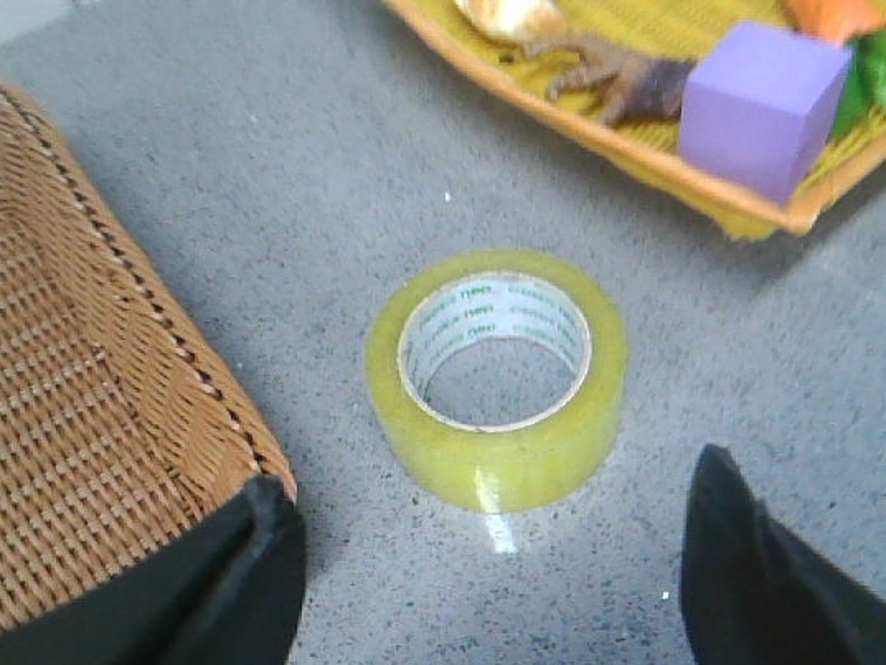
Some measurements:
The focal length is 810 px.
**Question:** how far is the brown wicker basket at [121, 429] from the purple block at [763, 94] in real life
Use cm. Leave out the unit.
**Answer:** 32.9

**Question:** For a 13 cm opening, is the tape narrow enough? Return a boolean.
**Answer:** true

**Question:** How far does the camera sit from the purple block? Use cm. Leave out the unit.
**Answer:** 37.2

